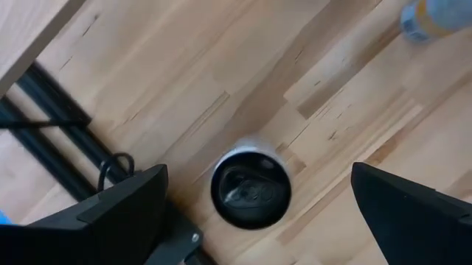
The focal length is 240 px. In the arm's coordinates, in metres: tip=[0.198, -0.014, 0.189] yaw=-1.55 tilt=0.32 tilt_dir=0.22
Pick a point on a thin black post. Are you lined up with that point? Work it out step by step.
Thin black post: pixel (33, 140)
Spot straight below the gripper: (256, 143)
Error right in the picture: about -0.298 m
Error up in the picture: about 0.007 m
Picture right, in the arm's axes = (cos(yaw), sin(yaw)) = (cos(-1.55), sin(-1.55)) = (0.021, -1.000)
Picture up, in the arm's axes = (-sin(yaw), cos(yaw)) = (1.000, 0.021)
Move = error right * picture right + error up * picture up = -0.298 * (0.021, -1.000) + 0.007 * (1.000, 0.021) = (0.001, 0.298) m
New position = tip + move = (0.198, -0.014) + (0.001, 0.298) = (0.199, 0.284) m
Distance to move = sqrt(0.001^2 + 0.298^2) = 0.298 m
Lined up (within 0.02 m)? 0.298 >= 0.02, so no
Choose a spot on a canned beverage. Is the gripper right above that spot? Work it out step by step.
Canned beverage: pixel (433, 18)
Spot straight below the gripper: (256, 143)
Error right in the picture: about 0.180 m
Error up in the picture: about 0.131 m
Picture right, in the arm's axes = (cos(yaw), sin(yaw)) = (cos(-1.55), sin(-1.55)) = (0.021, -1.000)
Picture up, in the arm's axes = (-sin(yaw), cos(yaw)) = (1.000, 0.021)
Move = error right * picture right + error up * picture up = 0.180 * (0.021, -1.000) + 0.131 * (1.000, 0.021) = (0.135, -0.177) m
New position = tip + move = (0.198, -0.014) + (0.135, -0.177) = (0.333, -0.191) m
Distance to move = sqrt(0.135^2 + (-0.177)^2) = 0.223 m
Lined up (within 0.02 m)? 0.223 >= 0.02, so no
